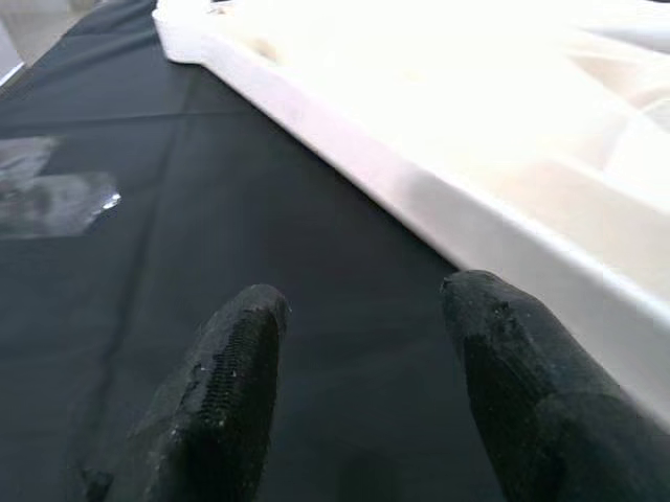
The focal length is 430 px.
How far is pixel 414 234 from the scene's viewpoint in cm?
21.9

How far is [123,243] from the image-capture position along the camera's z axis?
9.26 inches

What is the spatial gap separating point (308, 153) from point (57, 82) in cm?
26.0

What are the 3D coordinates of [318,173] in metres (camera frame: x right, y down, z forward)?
(-0.013, -0.048, 0.265)

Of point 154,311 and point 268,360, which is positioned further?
point 154,311

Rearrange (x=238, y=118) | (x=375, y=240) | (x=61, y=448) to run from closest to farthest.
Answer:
(x=61, y=448) < (x=375, y=240) < (x=238, y=118)

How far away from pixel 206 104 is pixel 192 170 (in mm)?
89

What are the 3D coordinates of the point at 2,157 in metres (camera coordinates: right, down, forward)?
(-0.228, -0.063, 0.288)

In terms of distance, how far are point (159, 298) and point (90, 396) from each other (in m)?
0.052

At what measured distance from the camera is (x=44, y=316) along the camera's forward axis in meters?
0.200

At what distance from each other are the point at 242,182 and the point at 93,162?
107mm

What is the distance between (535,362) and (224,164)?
0.249 metres

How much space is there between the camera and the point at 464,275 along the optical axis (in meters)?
0.092

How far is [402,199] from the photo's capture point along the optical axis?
20.3 cm

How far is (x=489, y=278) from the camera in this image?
8.8 cm

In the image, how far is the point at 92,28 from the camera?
1.505 feet

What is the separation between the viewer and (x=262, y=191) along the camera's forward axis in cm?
25.6

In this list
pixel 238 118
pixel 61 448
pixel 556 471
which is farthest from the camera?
pixel 238 118

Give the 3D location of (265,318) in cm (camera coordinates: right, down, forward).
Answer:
(-1.4, 1.3, 8.2)

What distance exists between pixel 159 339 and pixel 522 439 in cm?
16.8

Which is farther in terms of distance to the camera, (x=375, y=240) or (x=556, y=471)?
(x=375, y=240)

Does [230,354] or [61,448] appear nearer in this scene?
[230,354]

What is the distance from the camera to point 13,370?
0.591ft
